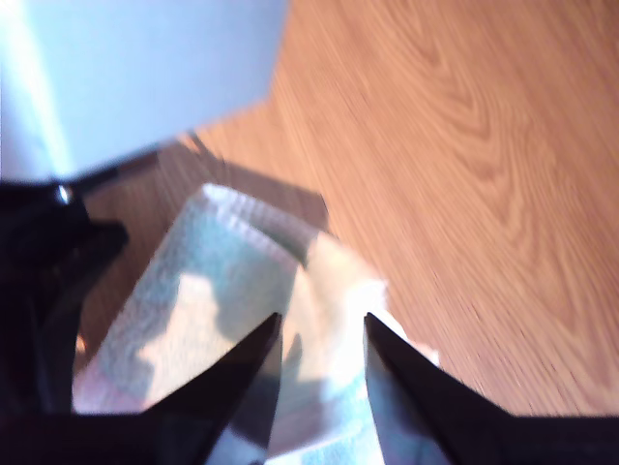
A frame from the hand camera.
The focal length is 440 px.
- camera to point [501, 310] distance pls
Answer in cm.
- around 25.5 centimeters
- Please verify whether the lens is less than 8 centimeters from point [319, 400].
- no
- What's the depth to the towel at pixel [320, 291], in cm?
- around 23.1 centimeters
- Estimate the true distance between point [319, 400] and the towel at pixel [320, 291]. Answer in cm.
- around 5.4 centimeters
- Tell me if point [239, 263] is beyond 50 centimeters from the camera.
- no
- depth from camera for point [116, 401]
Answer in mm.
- around 193 millimeters
